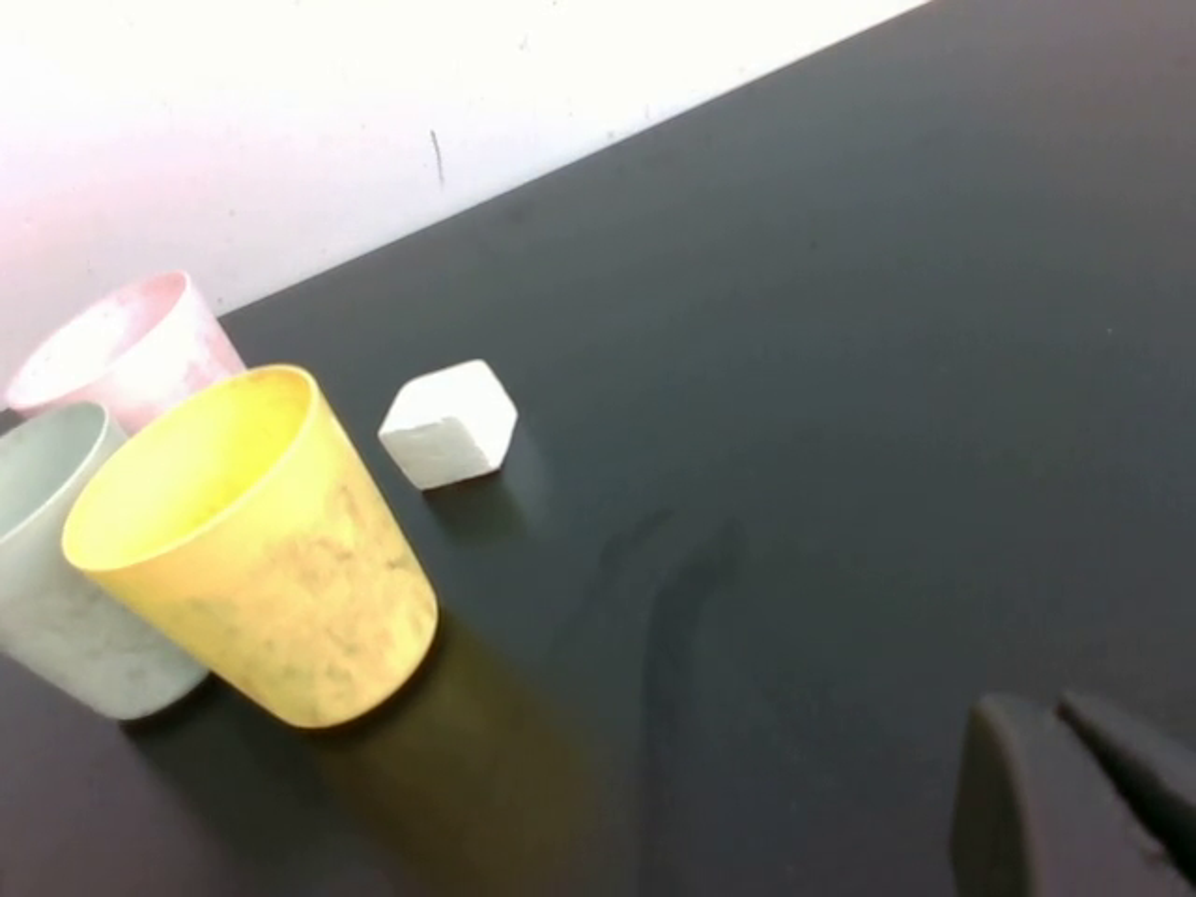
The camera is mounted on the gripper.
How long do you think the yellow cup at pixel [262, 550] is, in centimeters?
My estimate is 8.8 cm.
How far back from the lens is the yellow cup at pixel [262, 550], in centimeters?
23.5 cm, roughly.
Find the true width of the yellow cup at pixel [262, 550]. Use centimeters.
About 5.6 cm across.
